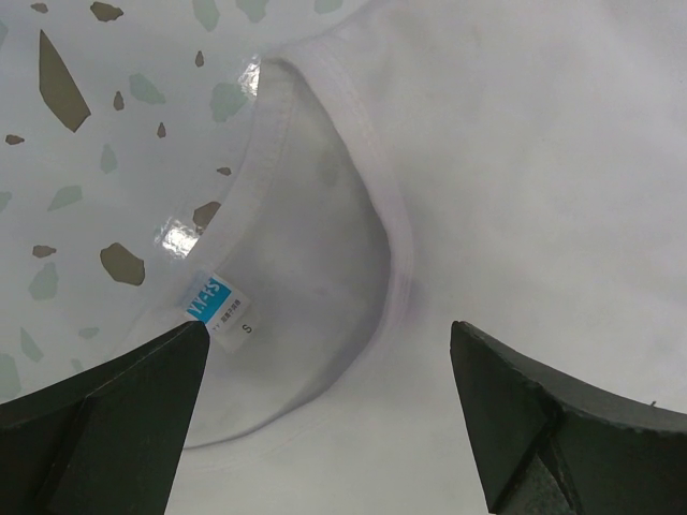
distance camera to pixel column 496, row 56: 15.4 centimeters
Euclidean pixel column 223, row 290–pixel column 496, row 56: 13.9 centimeters
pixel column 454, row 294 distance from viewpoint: 17.6 centimeters
